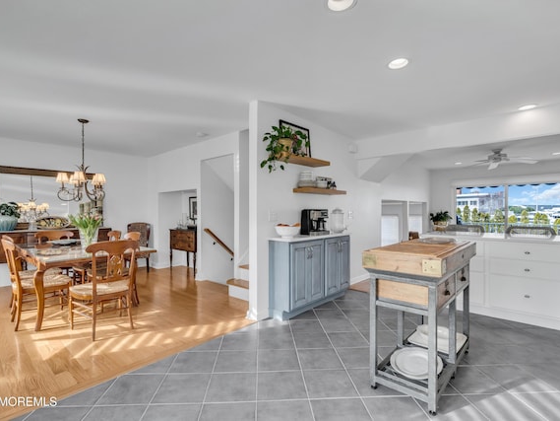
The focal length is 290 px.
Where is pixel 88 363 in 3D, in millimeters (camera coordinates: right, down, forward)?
(-1545, 1227, 2330)

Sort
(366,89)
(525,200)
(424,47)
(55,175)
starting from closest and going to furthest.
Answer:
(424,47)
(366,89)
(55,175)
(525,200)

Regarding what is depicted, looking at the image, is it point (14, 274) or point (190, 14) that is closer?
point (190, 14)

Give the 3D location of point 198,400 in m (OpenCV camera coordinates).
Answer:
(-0.53, 1.23, 1.89)

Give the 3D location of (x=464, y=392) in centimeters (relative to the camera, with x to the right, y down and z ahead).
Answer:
(123, 122, 201)

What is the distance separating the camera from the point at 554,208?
7279 millimetres

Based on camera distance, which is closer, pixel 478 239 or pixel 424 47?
pixel 424 47

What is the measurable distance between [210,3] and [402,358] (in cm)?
264

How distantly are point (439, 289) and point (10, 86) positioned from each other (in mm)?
4054

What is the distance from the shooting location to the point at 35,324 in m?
3.04

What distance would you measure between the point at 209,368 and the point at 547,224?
8.78 metres

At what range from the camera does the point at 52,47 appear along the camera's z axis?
214 centimetres

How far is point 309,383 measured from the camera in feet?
6.89

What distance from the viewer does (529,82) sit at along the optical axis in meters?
2.82

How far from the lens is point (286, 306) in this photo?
3225 millimetres

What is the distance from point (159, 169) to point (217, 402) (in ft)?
17.3

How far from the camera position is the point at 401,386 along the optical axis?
75.6 inches

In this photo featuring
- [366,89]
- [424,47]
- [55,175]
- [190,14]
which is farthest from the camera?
[55,175]

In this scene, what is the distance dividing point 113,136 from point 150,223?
2.24 metres

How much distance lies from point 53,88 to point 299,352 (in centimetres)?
341

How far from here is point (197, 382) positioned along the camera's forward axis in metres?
2.10

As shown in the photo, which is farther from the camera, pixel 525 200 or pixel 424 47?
pixel 525 200

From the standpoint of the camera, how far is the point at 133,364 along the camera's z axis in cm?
233
